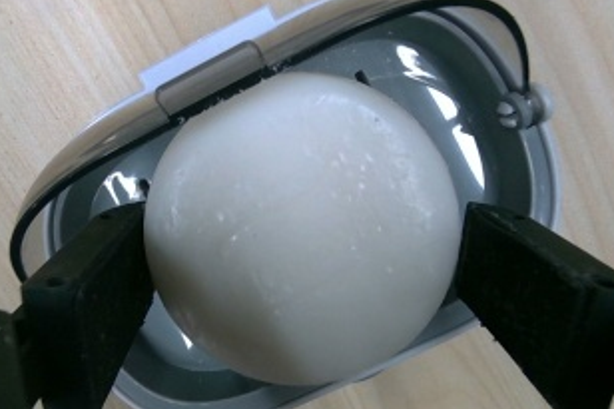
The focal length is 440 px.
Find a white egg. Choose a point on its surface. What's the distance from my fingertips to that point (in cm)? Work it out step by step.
Where the fingertips would meet: pixel (302, 226), depth ≈ 11.2 cm
White egg: pixel (300, 192), depth ≈ 7.4 cm
Ahead = object depth − fingertip depth = 7.4 − 11.2 = -3.8 cm
Right of the fingertips ≈ -0.3 cm
Down from the fingertips ≈ -0.8 cm
Straight-line distance = √(ahead² + right² + down²) = √((-3.8)² + (-0.3)² + (-0.8)²) = 3.9 cm
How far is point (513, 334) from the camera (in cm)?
7.9
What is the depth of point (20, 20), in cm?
14.2
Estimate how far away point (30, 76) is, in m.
0.146
